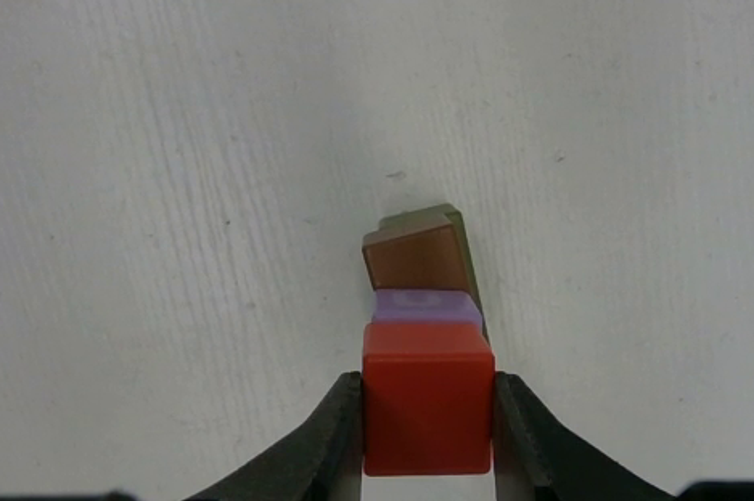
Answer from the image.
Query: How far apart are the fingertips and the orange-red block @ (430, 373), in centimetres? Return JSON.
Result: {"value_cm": 1.0}
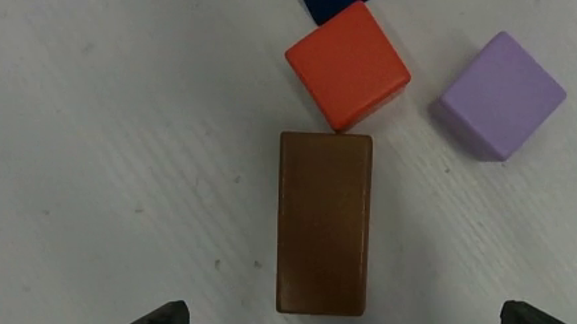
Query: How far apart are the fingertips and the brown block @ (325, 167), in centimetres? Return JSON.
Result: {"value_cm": 4.2}
